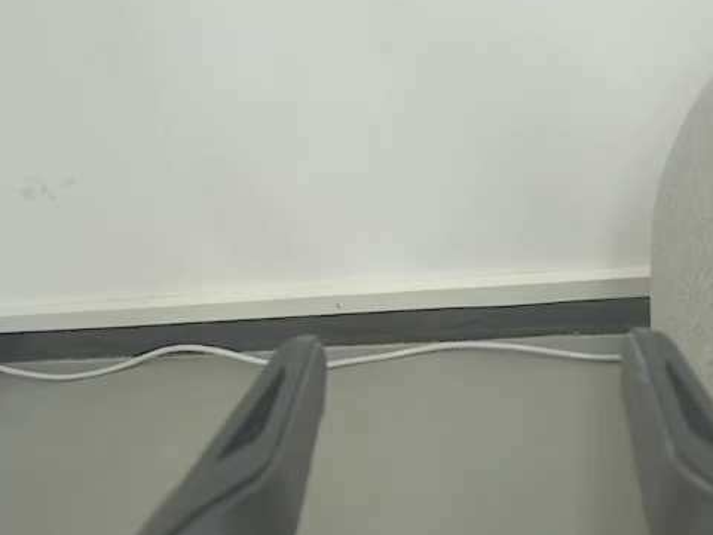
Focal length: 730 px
Work out how far point (45, 503) is from the camera's viewpoint. Tell me briefly. -> Around 28.9 inches.
Let me know the depth of point (9, 388). Answer in a sentence. -> Point (9, 388) sits about 35.5 inches away.
If I'm looking through this camera, how far away is point (124, 20)? Tell me briefly. -> 24.2 inches, roughly.
distance from camera to point (490, 33)? Answer in a sentence. -> I'd say 21.5 inches.
